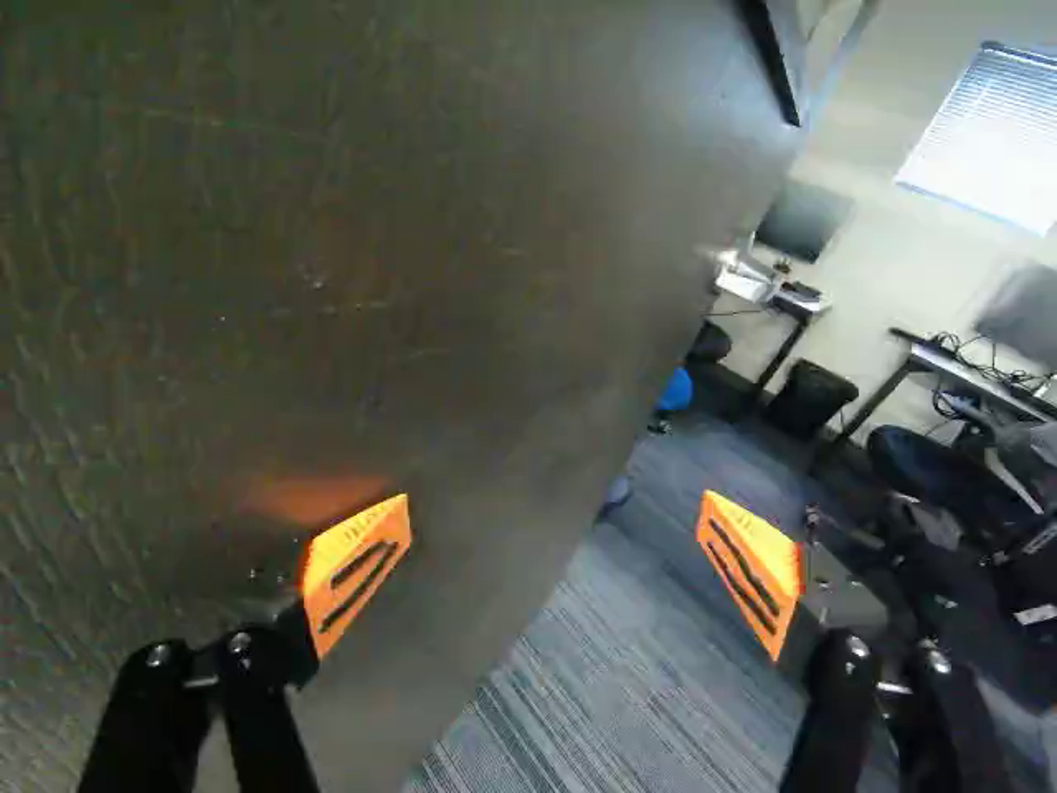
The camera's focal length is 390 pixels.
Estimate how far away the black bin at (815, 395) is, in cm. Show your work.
Real size ≈ 41.7 cm
Edges: (791, 433), (831, 372)
Apparent size = sqrt((831 - 791)^2 + (433 - 372)^2) = 73 px
Depth = focal length * real size / apparent size = 390 * 41.7 / 73 = 222.8 cm
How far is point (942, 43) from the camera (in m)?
1.81
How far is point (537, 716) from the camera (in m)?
0.90
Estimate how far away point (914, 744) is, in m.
0.09
